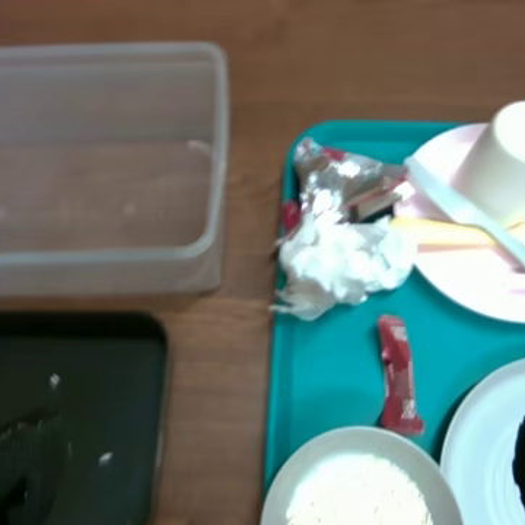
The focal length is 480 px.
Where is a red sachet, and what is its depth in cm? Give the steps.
Position in the image: (395, 374)
Opposite edges: (399, 318), (402, 433)
Apparent size = √((402 - 399)² + (433 - 318)²) = 115 px
True size ≈ 8.1 cm
Depth = focal length × true size / apparent size = 480 × 8.1 / 115 = 33.8 cm
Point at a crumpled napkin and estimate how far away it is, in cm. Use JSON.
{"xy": [341, 263], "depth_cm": 33.0}
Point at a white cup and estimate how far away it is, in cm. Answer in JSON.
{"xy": [522, 150], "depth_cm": 33.3}
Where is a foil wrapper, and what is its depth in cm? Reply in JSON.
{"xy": [334, 180], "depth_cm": 39.7}
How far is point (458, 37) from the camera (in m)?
0.506
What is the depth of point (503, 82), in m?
0.477
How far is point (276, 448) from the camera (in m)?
0.327
